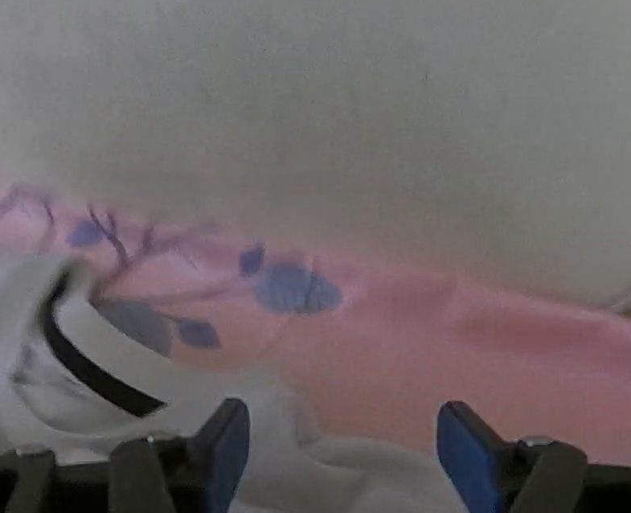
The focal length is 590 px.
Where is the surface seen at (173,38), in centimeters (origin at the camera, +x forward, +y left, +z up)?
(25.1, 6.3, 9.6)

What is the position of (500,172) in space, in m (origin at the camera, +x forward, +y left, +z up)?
(0.226, -0.072, 0.033)

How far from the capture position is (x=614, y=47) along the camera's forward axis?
0.173m

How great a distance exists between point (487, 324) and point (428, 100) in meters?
0.096

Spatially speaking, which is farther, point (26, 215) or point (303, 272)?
point (26, 215)

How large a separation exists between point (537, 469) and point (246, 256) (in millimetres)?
233

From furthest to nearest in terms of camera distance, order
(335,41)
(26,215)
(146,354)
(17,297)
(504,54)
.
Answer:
(26,215) > (17,297) > (146,354) > (335,41) > (504,54)

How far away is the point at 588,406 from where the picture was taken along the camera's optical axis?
0.696 ft

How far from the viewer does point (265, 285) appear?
0.291 metres

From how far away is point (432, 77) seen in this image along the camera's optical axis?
21.3 centimetres

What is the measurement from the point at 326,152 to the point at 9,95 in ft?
0.692

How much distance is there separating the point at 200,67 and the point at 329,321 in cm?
12.7

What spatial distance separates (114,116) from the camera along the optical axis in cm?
30.2

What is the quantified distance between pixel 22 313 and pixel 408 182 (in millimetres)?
211

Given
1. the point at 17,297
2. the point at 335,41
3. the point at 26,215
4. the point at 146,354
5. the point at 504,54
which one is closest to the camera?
the point at 504,54

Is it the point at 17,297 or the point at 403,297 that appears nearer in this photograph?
the point at 403,297

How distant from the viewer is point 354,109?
0.237 metres

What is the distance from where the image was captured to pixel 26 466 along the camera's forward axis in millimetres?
81

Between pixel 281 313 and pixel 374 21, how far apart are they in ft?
0.447

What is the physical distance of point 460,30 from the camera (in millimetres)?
195

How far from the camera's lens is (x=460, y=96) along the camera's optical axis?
0.212 metres

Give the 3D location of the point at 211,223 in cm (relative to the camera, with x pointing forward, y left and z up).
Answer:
(32.1, 5.5, 1.8)

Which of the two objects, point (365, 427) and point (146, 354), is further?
point (146, 354)
